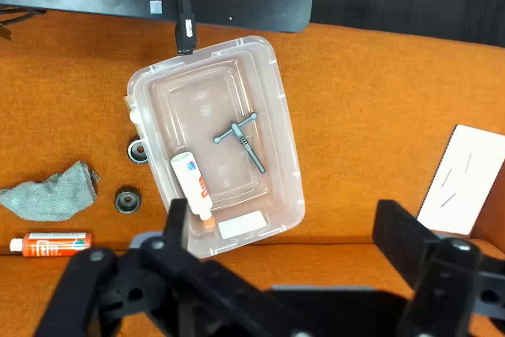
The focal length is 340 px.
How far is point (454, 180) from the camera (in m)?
0.860
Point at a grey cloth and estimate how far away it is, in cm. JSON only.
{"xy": [47, 200], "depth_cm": 75.0}
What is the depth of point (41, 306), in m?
0.703
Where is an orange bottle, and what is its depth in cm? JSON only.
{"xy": [41, 245], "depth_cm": 78.9}
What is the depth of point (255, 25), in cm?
48.7
